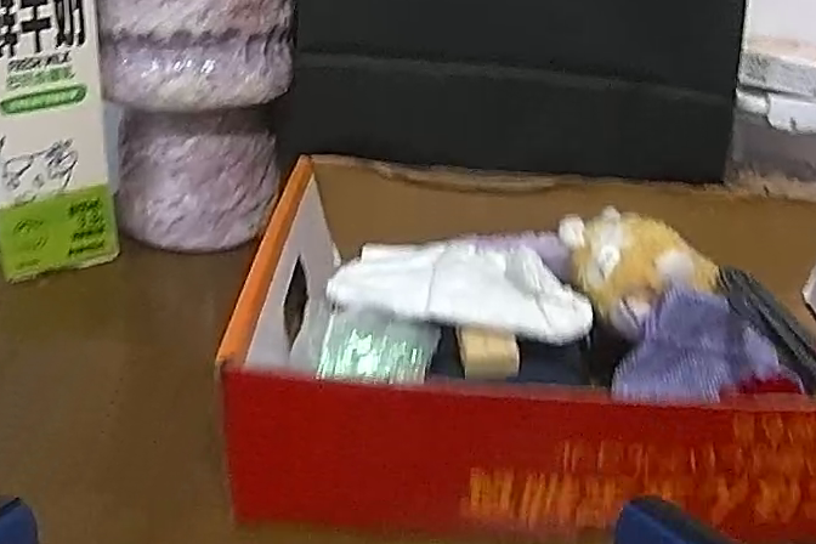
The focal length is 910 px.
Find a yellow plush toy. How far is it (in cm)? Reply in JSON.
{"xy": [630, 255], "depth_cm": 38.2}
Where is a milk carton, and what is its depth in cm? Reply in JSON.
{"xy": [35, 79], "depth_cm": 47.7}
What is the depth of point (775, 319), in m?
0.38
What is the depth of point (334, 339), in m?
0.36
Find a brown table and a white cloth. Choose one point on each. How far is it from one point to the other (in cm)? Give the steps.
Brown table: at (90, 443), depth ≈ 37.8 cm
White cloth: at (454, 279), depth ≈ 38.4 cm
Offset across the image ≈ 17.1 cm
Depth offset = 38.4 - 37.8 = 0.6 cm
Distance = sqrt(offset across the image^2 + depth offset^2) = sqrt(17.1^2 + 0.6^2) = 17.1 cm
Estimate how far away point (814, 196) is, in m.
0.48
